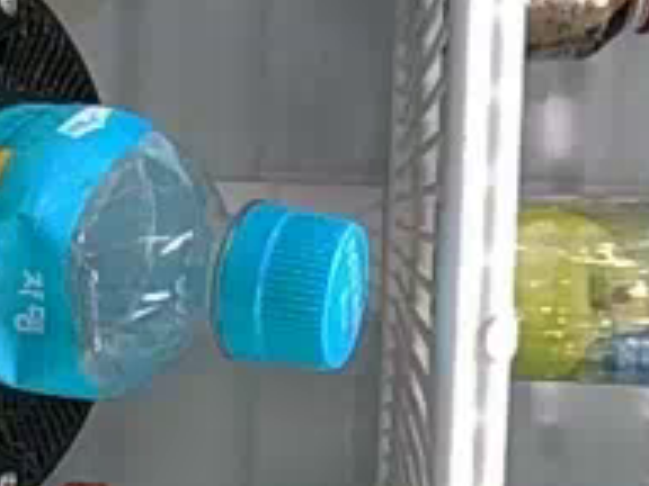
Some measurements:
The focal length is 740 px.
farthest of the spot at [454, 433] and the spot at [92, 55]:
the spot at [92, 55]
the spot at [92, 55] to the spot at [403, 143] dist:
224mm
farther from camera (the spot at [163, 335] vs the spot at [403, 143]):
the spot at [403, 143]
